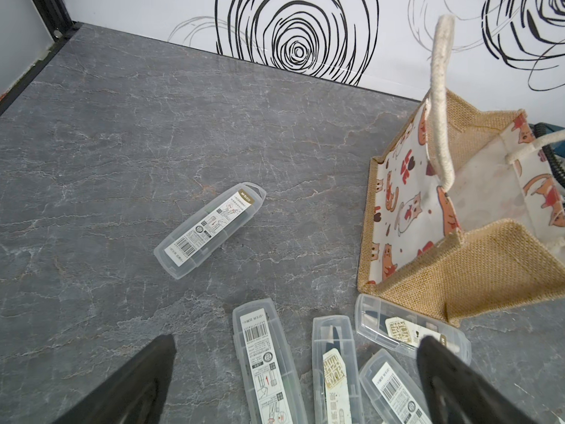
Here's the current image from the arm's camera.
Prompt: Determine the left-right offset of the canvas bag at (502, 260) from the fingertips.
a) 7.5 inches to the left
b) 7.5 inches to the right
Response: b) 7.5 inches to the right

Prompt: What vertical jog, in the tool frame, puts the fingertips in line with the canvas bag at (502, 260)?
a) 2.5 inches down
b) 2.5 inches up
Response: a) 2.5 inches down

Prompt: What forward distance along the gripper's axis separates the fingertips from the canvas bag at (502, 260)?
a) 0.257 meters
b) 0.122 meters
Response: b) 0.122 meters

